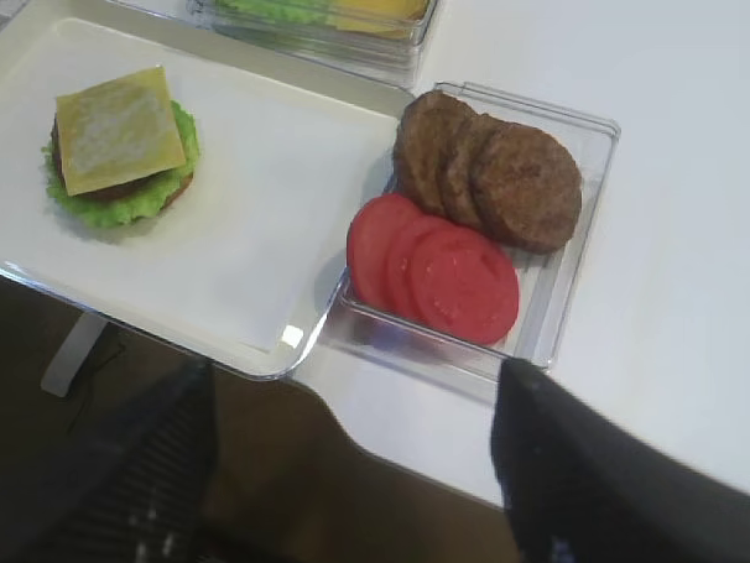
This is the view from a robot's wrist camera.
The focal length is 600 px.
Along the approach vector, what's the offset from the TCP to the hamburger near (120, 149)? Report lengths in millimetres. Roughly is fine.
326

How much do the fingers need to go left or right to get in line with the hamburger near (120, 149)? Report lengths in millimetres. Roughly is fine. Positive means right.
-163

